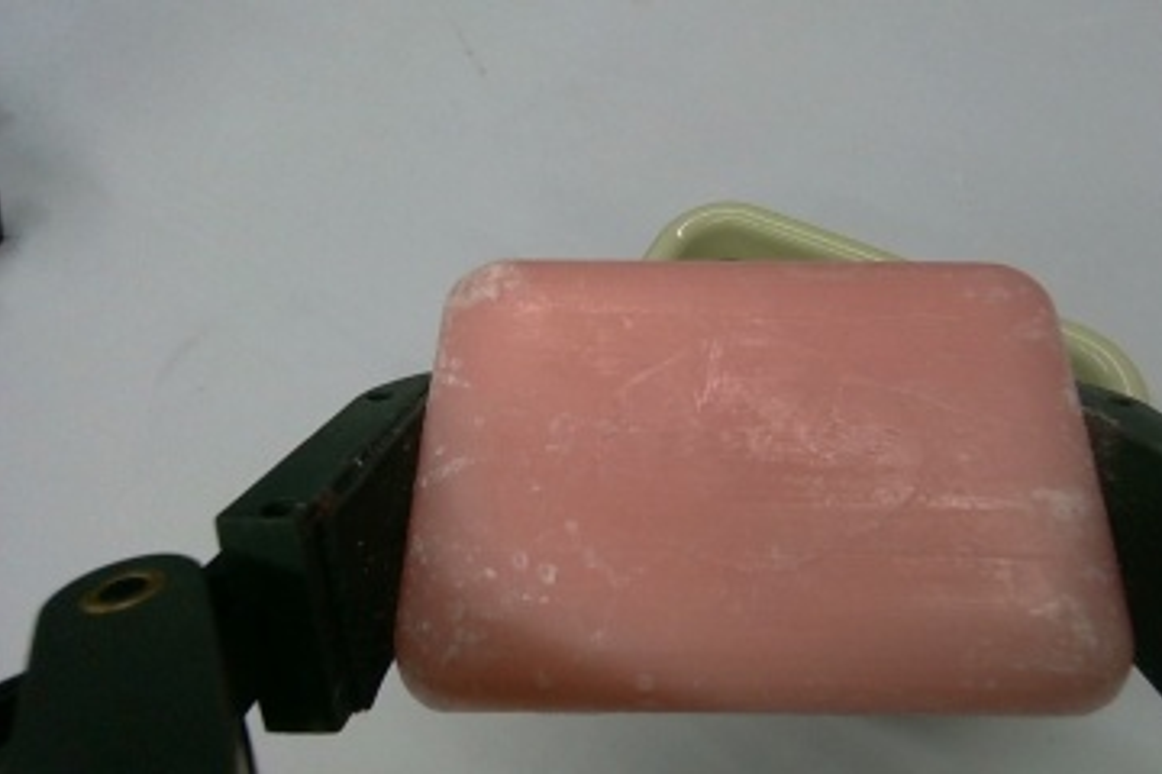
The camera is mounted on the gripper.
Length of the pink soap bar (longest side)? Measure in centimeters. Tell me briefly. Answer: Best guess, 7.1 cm.
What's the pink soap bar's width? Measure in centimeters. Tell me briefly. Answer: Around 4.8 cm, I'd say.
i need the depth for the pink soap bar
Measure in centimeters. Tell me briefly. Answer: Around 7.1 cm.
